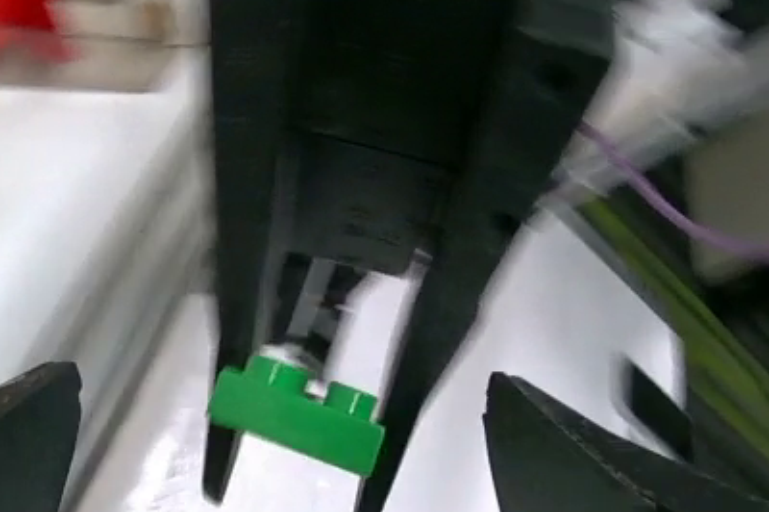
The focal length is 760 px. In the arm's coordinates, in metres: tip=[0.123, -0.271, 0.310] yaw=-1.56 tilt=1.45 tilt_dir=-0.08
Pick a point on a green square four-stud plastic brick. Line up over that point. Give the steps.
Green square four-stud plastic brick: pixel (262, 401)
Where the gripper would land: (218, 418)
Error right in the image: about 0.008 m
Error up in the image: about 0.004 m
Image right, in the arm's axes = (cos(yaw), sin(yaw)) = (cos(-1.56), sin(-1.56)) = (0.011, -1.000)
Image up, in the arm's axes = (-sin(yaw), cos(yaw)) = (1.000, 0.011)
Move = error right * image right + error up * image up = 0.008 * (0.011, -1.000) + 0.004 * (1.000, 0.011) = (0.004, -0.008) m
New position = tip + move = (0.123, -0.271) + (0.004, -0.008) = (0.127, -0.279) m
Length of the move = sqrt(0.004^2 + (-0.008)^2) = 0.009 m
Already lined up (within 0.02 m)? 0.009 < 0.02, so yes
